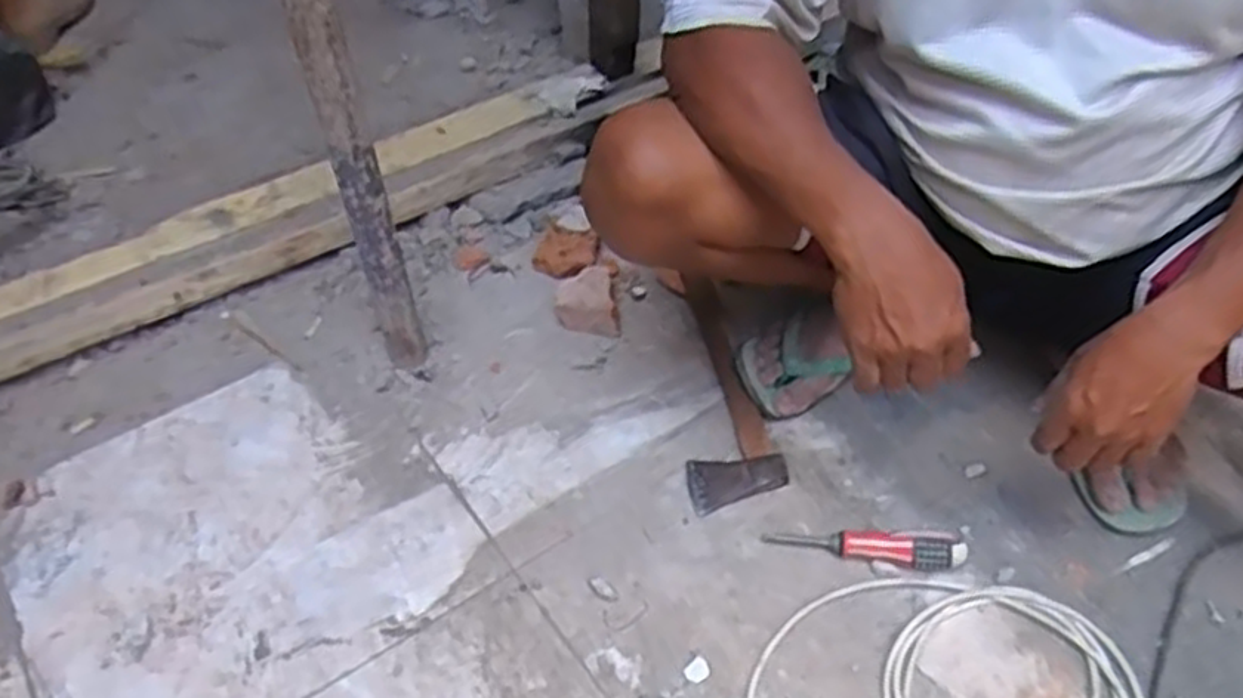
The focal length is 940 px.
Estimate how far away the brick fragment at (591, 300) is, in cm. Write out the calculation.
Edges: (598, 264), (598, 335)
Real span parallel to the image plane: about 8.2 cm
Span in the image = 335 - 264 = 71 px
Distance from the camera = focal length * real span / span in the image = 940 * 8.2 / 71 = 108.6 cm
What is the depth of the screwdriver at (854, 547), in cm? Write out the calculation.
Edges: (764, 541), (967, 545)
Real span parallel to the image plane: about 18.7 cm
Span in the image = sqrt((967 - 764)^2 + (545 - 541)^2) = 203 px
Distance from the camera = focal length * real span / span in the image = 940 * 18.7 / 203 = 86.6 cm
